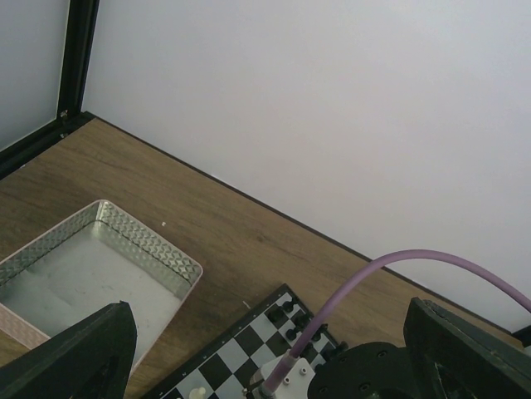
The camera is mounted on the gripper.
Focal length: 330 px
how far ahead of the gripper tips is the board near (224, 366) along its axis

~20.1 cm

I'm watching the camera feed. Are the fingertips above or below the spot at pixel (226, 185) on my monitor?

below

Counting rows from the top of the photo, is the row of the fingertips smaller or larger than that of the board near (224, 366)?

smaller

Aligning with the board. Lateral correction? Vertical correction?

5.5 cm left and 27.4 cm down

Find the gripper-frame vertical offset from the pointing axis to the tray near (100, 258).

17.4 cm down

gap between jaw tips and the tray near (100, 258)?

~40.0 cm

